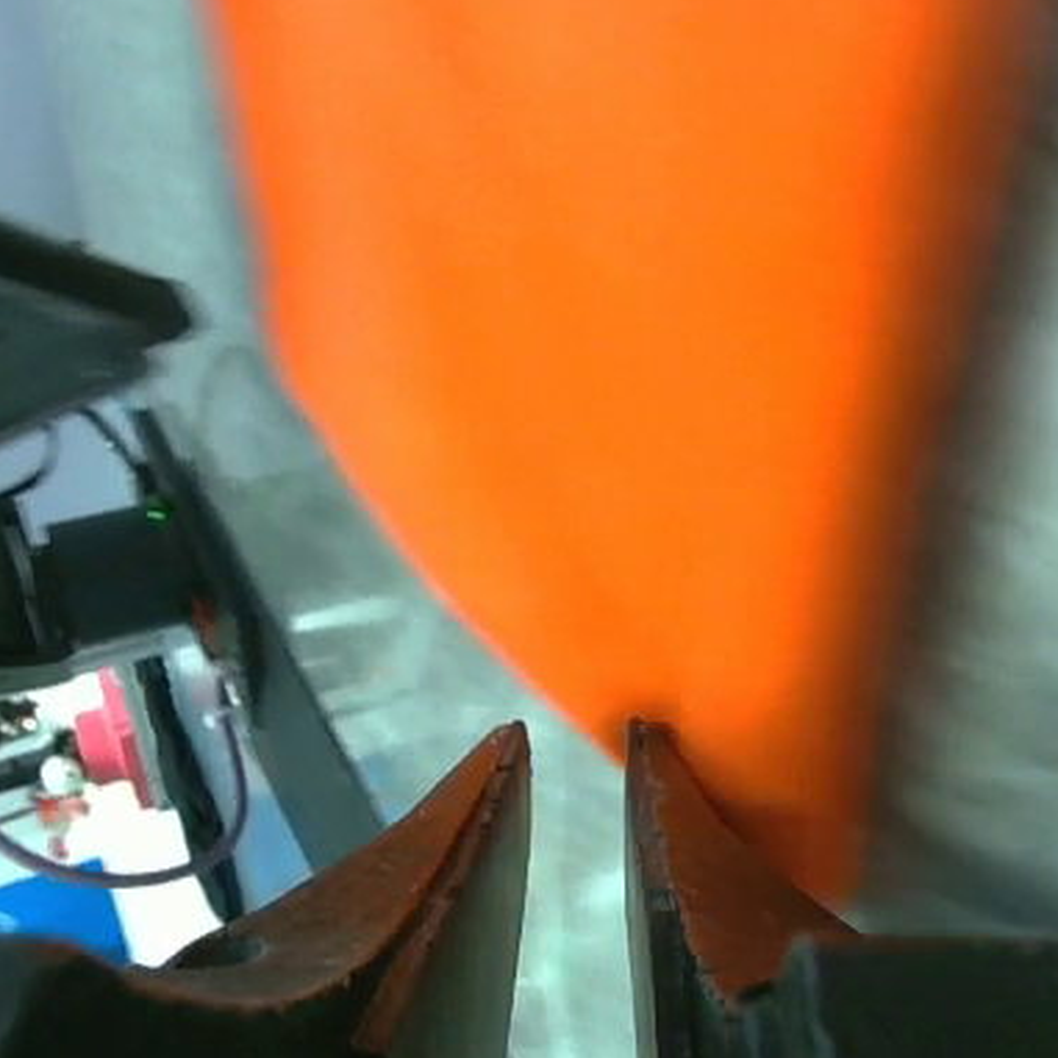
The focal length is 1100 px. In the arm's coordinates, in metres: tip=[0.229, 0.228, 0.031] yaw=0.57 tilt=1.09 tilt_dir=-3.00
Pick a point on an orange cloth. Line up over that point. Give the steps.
Orange cloth: at (626, 231)
Where the gripper would land: (699, 711)
Gap right in the image ≈ -0.001 m
Gap up in the image ≈ 0.067 m
Image right, in the arm's axes = (cos(yaw), sin(yaw)) = (cos(0.57), sin(0.57)) = (0.842, 0.540)
Image up, in the arm's axes = (-sin(yaw), cos(yaw)) = (-0.540, 0.842)
Move = gap right * image right + gap up * image up = -0.001 * (0.842, 0.540) + 0.067 * (-0.540, 0.842) = (-0.037, 0.056) m
Target = tip + move = (0.229, 0.228) + (-0.037, 0.056) = (0.192, 0.284) m
Distance to move = sqrt((-0.037)^2 + 0.056^2) = 0.067 m
Already lined up (within 0.02 m)? 0.067 >= 0.02, so no
